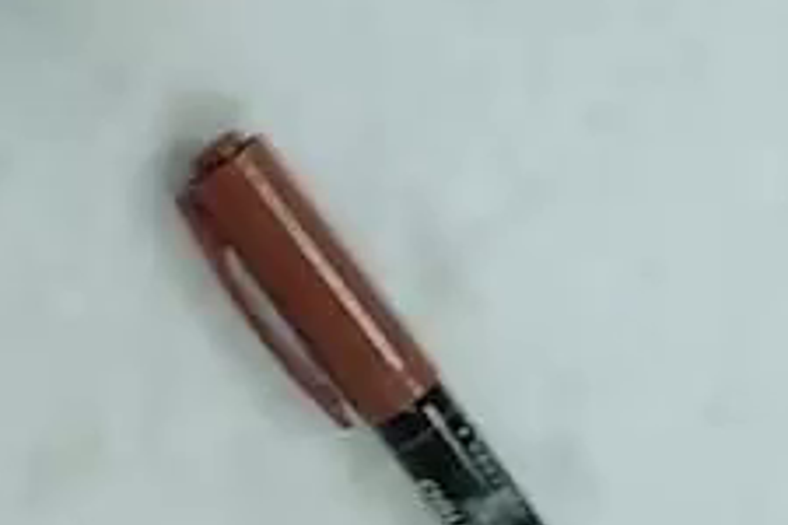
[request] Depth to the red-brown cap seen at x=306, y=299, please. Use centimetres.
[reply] 21.9 centimetres or so.
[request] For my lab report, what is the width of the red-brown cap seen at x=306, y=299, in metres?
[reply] Best guess: 0.018 metres.
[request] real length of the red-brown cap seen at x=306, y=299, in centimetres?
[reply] 4.5 centimetres end to end.
